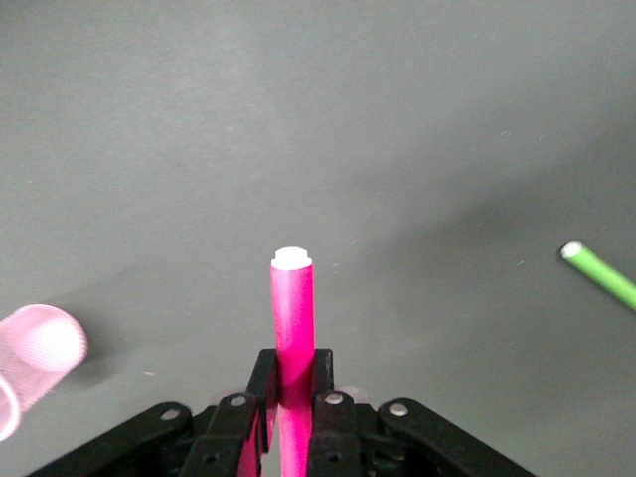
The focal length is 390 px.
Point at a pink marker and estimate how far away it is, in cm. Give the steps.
Position in the image: (293, 308)
Edge pixels: (278, 362), (313, 361)
Span in pixels = √((313 - 278)² + (362 - 361)²) = 35 px
Physical span ≈ 1.4 cm
Depth = focal length × physical span / span in pixels = 390 × 1.4 / 35 = 15.6 cm
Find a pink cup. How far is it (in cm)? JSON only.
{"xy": [35, 358], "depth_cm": 35.1}
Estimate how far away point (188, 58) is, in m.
0.318
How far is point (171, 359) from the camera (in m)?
0.407
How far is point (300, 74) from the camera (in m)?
0.319
